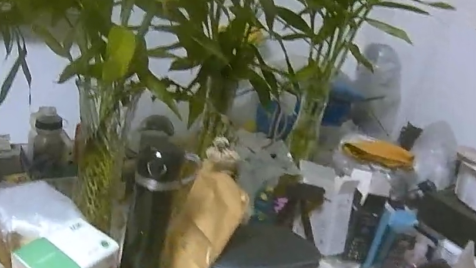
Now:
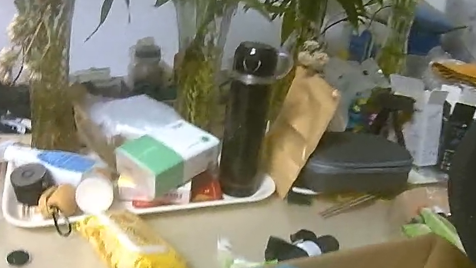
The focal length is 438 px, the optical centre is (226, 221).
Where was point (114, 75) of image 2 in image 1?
[14, 142]
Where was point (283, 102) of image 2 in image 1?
[187, 197]
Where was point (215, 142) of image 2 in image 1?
[115, 247]
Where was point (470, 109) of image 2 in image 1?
[382, 199]
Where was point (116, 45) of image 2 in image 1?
[17, 110]
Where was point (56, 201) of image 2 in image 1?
out of view
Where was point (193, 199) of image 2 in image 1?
out of view
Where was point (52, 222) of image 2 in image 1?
out of view
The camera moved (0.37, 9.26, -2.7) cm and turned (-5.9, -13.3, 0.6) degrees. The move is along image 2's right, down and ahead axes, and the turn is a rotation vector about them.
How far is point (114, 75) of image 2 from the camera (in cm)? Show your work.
Same point in image 1: (14, 142)
Lens distortion: too large to triangulate
Estimated depth ~ 114.4 cm
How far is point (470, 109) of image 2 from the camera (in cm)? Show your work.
Same point in image 1: (382, 199)
Lens distortion: too large to triangulate
Estimated depth ~ 74.4 cm
